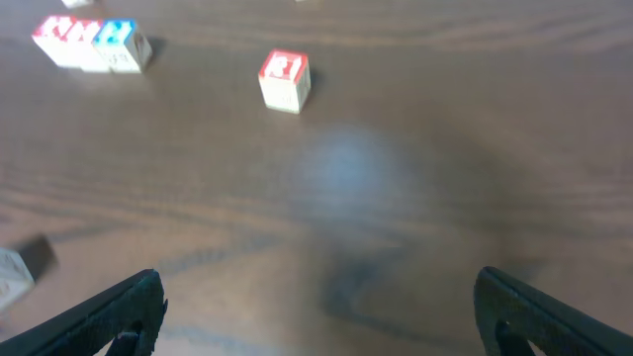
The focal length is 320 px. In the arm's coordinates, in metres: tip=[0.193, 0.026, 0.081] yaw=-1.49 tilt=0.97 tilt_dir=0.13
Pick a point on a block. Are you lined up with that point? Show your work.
Block: at (284, 72)
Going straight down, the gripper lands at: (327, 329)
Error right in the picture: about -0.027 m
Error up in the picture: about 0.165 m
Picture right, in the arm's axes = (cos(yaw), sin(yaw)) = (cos(-1.49), sin(-1.49)) = (0.081, -0.997)
Picture up, in the arm's axes = (-sin(yaw), cos(yaw)) = (0.997, 0.081)
Move = error right * picture right + error up * picture up = -0.027 * (0.081, -0.997) + 0.165 * (0.997, 0.081) = (0.162, 0.040) m
Goal = tip + move = (0.193, 0.026) + (0.162, 0.040) = (0.355, 0.066) m
Distance to move = sqrt(0.162^2 + 0.040^2) = 0.167 m
Lined up (within 0.02 m)? 0.167 >= 0.02, so no
